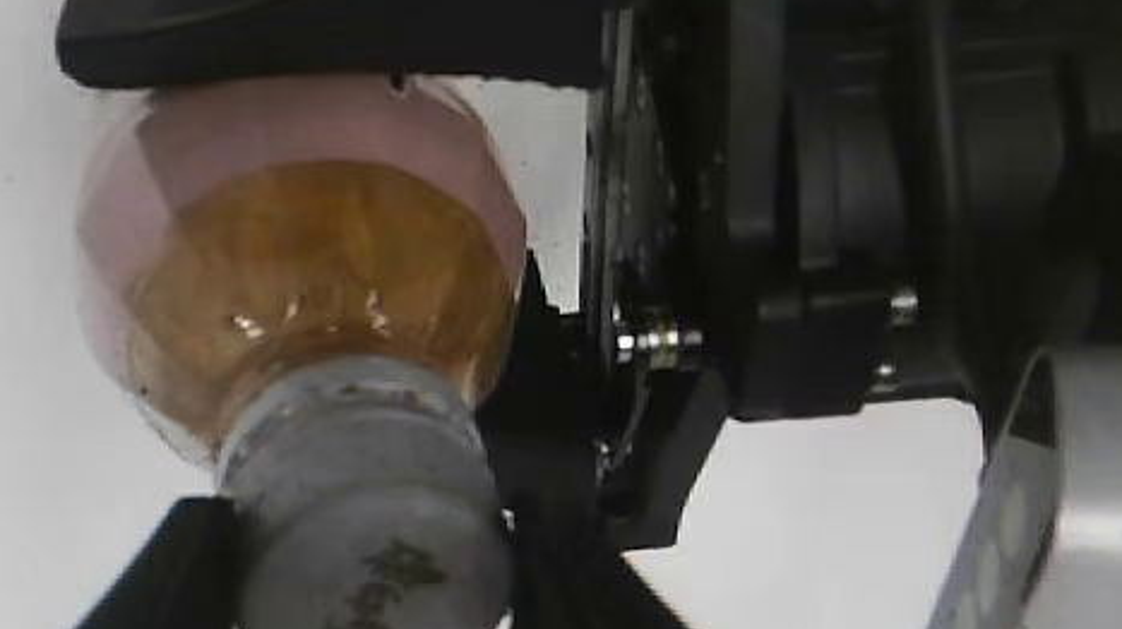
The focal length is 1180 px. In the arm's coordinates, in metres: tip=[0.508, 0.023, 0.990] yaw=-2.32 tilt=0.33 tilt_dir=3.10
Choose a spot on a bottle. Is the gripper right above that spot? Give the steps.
Bottle: pixel (301, 246)
Where the gripper would land: (378, 594)
Gap right in the picture ~ -0.001 m
Gap up in the picture ~ 0.018 m
Picture right, in the arm's axes = (cos(yaw), sin(yaw)) = (cos(-2.32), sin(-2.32)) = (-0.681, -0.732)
Picture up, in the arm's axes = (-sin(yaw), cos(yaw)) = (0.732, -0.681)
Move = gap right * picture right + gap up * picture up = -0.001 * (-0.681, -0.732) + 0.018 * (0.732, -0.681) = (0.014, -0.012) m
New position = tip + move = (0.508, 0.023) + (0.014, -0.012) = (0.522, 0.011) m
Length of the move = sqrt(0.014**2 + (-0.012)**2) = 0.018 m
Lined up (within 0.02 m)? 0.018 < 0.02, so yes
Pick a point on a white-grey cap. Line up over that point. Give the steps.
White-grey cap: pixel (354, 474)
Where the gripper would land: (378, 594)
Gap right in the picture ~ -0.003 m
Gap up in the picture ~ 0.018 m
Picture right, in the arm's axes = (cos(yaw), sin(yaw)) = (cos(-2.32), sin(-2.32)) = (-0.681, -0.732)
Picture up, in the arm's axes = (-sin(yaw), cos(yaw)) = (0.732, -0.681)
Move = gap right * picture right + gap up * picture up = -0.003 * (-0.681, -0.732) + 0.018 * (0.732, -0.681) = (0.015, -0.010) m
New position = tip + move = (0.508, 0.023) + (0.015, -0.010) = (0.523, 0.013) m
Length of the move = sqrt(0.015**2 + (-0.010)**2) = 0.018 m
Already lined up (within 0.02 m)? 0.018 < 0.02, so yes
